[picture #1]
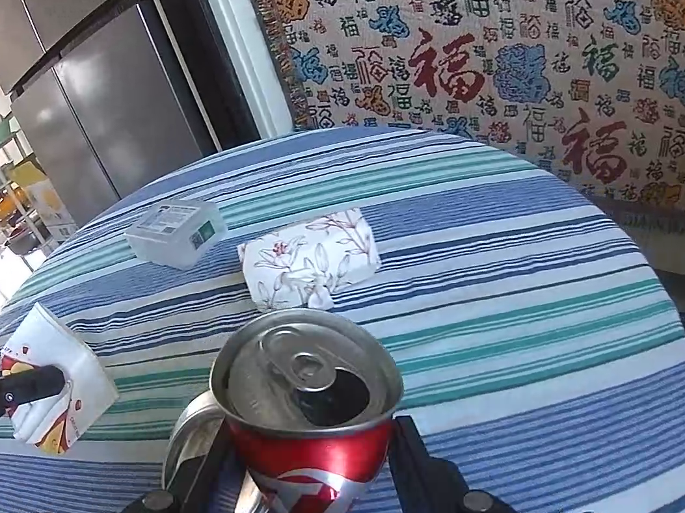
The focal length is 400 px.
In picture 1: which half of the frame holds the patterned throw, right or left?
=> right
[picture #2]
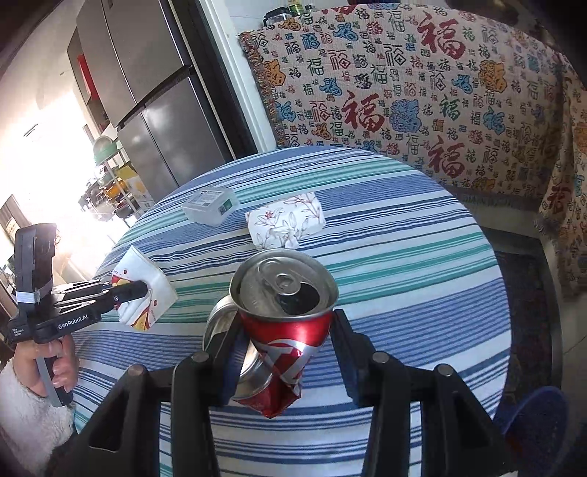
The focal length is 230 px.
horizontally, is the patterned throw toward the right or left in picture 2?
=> right
